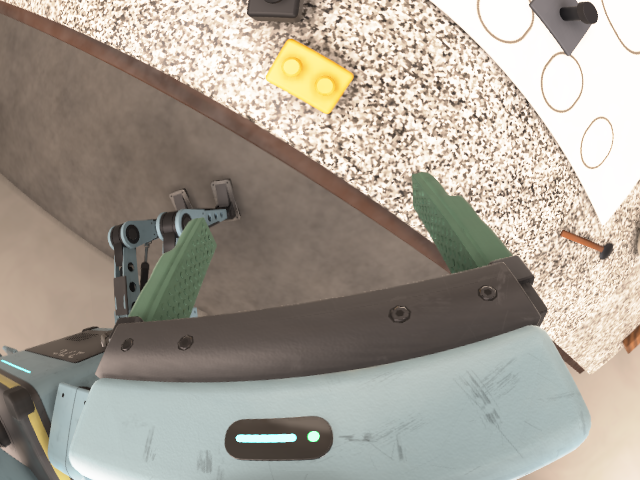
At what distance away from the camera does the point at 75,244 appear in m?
1.344

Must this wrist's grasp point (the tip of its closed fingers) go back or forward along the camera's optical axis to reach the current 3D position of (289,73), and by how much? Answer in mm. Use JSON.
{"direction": "forward", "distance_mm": 141}

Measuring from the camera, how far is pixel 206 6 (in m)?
0.279

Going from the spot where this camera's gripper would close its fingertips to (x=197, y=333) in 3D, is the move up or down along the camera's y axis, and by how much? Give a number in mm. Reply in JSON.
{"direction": "down", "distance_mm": 38}

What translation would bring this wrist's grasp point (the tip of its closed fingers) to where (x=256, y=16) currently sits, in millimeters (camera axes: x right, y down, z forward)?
(-65, -238, 110)

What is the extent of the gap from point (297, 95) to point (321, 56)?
5.5 centimetres

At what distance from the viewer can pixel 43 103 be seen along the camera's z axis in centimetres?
94.6

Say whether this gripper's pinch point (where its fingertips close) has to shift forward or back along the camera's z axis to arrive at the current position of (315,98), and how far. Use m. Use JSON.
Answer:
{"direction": "forward", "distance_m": 0.164}

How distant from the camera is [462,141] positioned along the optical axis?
1.215 ft

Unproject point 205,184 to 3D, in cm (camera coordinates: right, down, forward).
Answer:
(-50.3, -24.4, 121.4)

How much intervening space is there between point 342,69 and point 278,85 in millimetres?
76

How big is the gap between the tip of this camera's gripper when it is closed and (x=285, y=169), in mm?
1063

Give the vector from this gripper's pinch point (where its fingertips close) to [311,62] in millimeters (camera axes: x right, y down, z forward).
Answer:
(-3, -186, 141)

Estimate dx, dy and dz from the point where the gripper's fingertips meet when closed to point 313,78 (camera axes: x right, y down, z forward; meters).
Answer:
(-0.001, -0.170, 0.151)

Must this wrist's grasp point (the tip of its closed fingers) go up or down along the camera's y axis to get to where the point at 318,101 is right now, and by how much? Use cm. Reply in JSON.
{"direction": "up", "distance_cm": 14.6}

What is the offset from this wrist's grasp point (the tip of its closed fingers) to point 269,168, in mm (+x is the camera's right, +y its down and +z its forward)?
(-200, -277, 1018)

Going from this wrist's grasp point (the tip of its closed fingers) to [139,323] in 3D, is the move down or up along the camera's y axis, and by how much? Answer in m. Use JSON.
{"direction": "down", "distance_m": 0.039}

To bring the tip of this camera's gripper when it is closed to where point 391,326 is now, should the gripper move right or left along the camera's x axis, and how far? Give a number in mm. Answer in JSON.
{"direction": "right", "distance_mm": 21}

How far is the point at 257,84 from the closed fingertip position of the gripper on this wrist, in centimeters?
27.8

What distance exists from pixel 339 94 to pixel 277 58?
0.276 ft
